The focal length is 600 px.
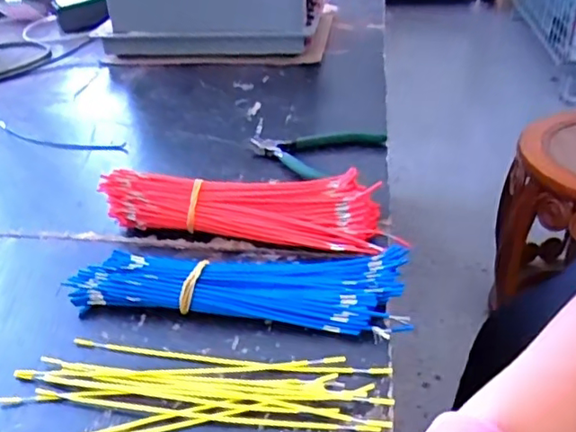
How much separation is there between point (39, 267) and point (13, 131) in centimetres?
30.2

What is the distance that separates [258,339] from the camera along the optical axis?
438 millimetres

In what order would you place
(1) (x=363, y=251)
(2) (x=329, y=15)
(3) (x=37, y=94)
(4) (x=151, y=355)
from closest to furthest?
(4) (x=151, y=355), (1) (x=363, y=251), (3) (x=37, y=94), (2) (x=329, y=15)

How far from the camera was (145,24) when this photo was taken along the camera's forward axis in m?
1.376

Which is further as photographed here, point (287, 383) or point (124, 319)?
point (124, 319)

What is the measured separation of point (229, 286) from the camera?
458 mm

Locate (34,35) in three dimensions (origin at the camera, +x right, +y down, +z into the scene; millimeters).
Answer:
(-452, -322, 1040)

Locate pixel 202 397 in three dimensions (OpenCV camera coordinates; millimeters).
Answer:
(-57, 120, 393)

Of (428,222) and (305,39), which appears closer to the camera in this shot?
(305,39)

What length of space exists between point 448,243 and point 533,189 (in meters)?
0.388

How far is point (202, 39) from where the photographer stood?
2.873 feet

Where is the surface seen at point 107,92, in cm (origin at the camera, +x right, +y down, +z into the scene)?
(-26.0, -17.8, 84.3)

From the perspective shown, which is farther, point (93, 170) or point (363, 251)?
point (93, 170)

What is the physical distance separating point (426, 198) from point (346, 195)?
109.0cm

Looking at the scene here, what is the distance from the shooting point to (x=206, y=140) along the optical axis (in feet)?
2.285

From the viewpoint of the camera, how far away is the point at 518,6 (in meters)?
2.320

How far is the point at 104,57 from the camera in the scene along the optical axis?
92.4cm

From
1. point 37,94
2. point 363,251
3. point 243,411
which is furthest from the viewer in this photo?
point 37,94

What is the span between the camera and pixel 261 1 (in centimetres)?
112.1

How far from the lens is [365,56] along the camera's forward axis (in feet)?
2.936

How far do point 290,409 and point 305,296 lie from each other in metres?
0.093

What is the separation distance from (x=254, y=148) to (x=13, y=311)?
0.304 meters

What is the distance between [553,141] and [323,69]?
0.442m
